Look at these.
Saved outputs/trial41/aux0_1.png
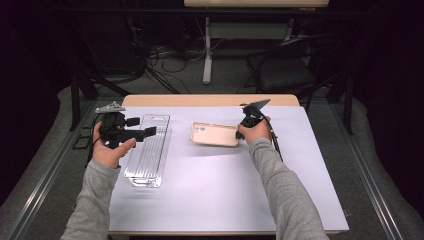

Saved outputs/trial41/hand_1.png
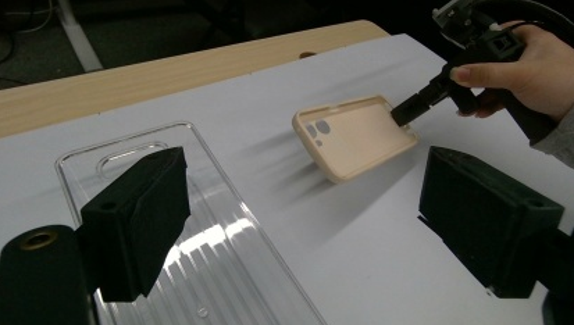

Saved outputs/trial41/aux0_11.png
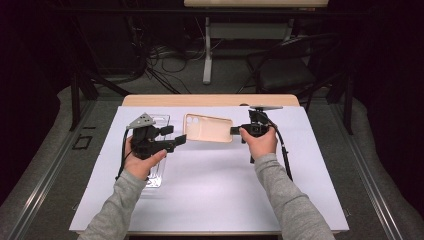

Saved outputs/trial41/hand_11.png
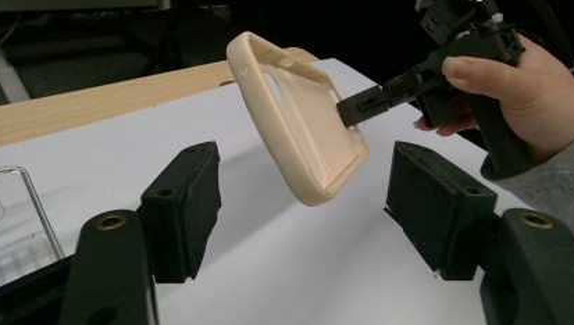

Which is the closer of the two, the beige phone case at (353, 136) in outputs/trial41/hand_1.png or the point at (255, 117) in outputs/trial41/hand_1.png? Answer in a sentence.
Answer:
The beige phone case at (353, 136) in outputs/trial41/hand_1.png and the point at (255, 117) in outputs/trial41/hand_1.png differ in depth, and the closer of them is the beige phone case at (353, 136) in outputs/trial41/hand_1.png.
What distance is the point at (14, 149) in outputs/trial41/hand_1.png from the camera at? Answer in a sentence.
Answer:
Measured from the camera, the point at (14, 149) in outputs/trial41/hand_1.png is 0.280 metres away.
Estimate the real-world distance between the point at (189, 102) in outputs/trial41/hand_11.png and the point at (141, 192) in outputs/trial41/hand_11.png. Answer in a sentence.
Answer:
The distance from the point at (189, 102) in outputs/trial41/hand_11.png to the point at (141, 192) in outputs/trial41/hand_11.png is 0.162 metres.
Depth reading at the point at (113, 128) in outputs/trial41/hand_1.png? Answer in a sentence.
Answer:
From where the picture was taken, the point at (113, 128) in outputs/trial41/hand_1.png is about 0.319 metres away.
